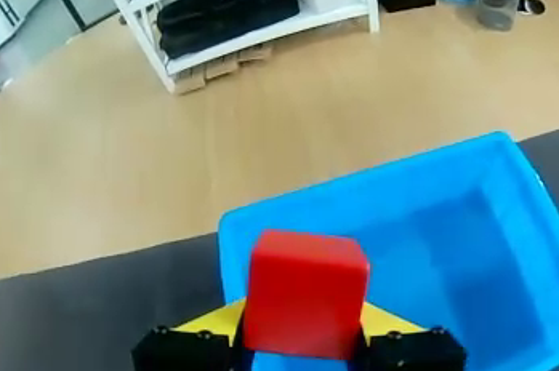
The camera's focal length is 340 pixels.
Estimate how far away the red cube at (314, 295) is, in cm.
9.4
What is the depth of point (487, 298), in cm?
22.0
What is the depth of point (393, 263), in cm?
25.3
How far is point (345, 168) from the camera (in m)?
1.20
